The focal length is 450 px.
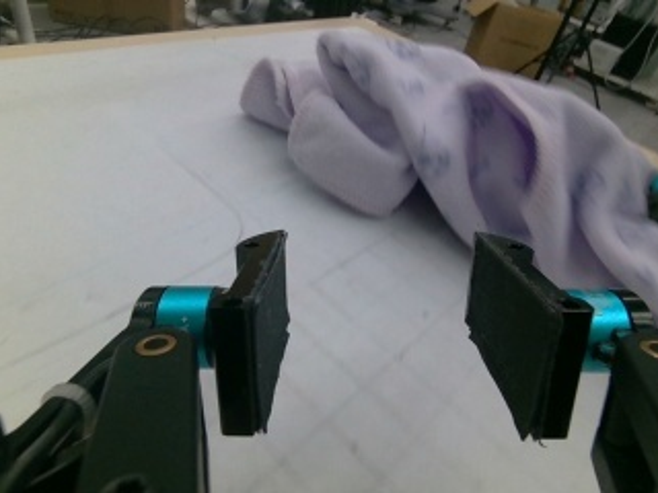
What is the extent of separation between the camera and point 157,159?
0.240m

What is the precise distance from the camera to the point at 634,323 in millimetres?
74

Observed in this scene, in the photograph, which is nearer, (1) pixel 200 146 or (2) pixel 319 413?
(2) pixel 319 413

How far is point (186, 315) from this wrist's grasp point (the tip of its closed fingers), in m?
0.051

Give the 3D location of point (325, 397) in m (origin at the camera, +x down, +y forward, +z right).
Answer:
(0.052, 0.154, -0.001)

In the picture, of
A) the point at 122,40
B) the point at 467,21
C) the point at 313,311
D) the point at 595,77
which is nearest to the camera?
the point at 313,311

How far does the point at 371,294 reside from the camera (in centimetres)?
19.5

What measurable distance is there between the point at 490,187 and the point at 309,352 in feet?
0.391

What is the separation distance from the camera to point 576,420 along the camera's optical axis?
166 millimetres

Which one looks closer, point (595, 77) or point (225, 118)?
point (225, 118)

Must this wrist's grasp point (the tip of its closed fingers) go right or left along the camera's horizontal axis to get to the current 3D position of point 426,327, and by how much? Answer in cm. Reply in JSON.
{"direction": "right", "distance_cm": 3.0}

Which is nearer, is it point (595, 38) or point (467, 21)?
point (595, 38)

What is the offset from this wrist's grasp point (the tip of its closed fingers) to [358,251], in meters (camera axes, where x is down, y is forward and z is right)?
(-0.005, 0.101, 0.003)

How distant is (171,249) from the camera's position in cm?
19.3

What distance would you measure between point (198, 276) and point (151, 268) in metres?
0.019

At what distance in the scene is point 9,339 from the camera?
14.8 centimetres

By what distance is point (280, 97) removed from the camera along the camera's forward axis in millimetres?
264

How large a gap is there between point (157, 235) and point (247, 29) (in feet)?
1.187

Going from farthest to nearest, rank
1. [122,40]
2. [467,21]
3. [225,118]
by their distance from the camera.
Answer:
[467,21] → [122,40] → [225,118]

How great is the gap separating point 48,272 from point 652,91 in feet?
11.162

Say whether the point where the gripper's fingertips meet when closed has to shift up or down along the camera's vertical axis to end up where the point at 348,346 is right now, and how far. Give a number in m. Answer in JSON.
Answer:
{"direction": "down", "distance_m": 0.031}

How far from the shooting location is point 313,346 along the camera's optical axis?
169mm

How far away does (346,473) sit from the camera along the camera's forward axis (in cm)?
13.6

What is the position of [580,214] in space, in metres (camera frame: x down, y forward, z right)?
(-0.015, 0.204, 0.116)

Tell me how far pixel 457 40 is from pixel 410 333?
10.615 ft

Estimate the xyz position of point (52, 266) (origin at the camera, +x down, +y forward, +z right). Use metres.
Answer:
(0.008, 0.174, -0.107)

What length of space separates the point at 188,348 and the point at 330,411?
0.095 m
